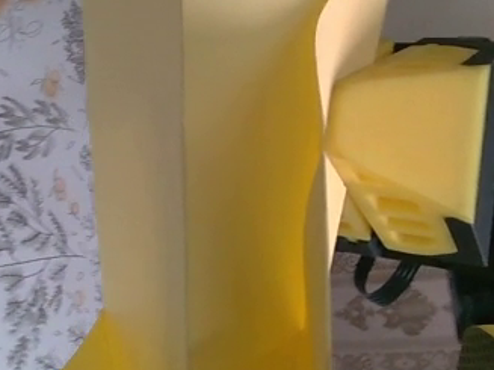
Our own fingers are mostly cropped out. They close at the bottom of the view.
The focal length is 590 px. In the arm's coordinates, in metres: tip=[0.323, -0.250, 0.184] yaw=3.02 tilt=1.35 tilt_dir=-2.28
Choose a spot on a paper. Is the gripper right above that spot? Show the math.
Paper: pixel (207, 154)
Where the gripper would land: (208, 355)
Error right in the picture ≈ -0.012 m
Error up in the picture ≈ 0.029 m
Picture right, in the arm's axes = (cos(yaw), sin(yaw)) = (cos(3.02), sin(3.02)) = (-0.993, 0.121)
Picture up, in the arm's axes = (-sin(yaw), cos(yaw)) = (-0.121, -0.993)
Move = error right · picture right + error up · picture up = -0.012 · (-0.993, 0.121) + 0.029 · (-0.121, -0.993) = (0.008, -0.030) m
Target = tip + move = (0.323, -0.250) + (0.008, -0.030) = (0.331, -0.280) m
Length of the move = √(0.008² + (-0.030)²) = 0.031 m
Lined up (within 0.02 m)? 0.031 ≥ 0.02, so no
